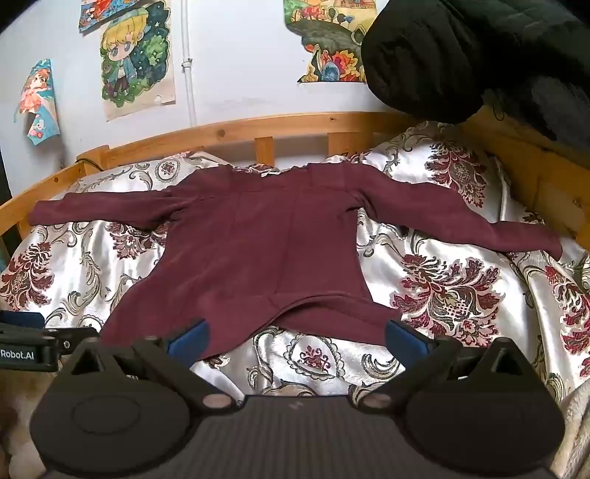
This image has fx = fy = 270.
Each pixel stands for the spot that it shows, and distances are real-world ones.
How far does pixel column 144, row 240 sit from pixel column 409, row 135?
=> 24.6 in.
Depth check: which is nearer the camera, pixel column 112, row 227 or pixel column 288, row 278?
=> Pixel column 288, row 278.
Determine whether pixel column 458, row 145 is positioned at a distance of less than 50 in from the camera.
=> Yes.
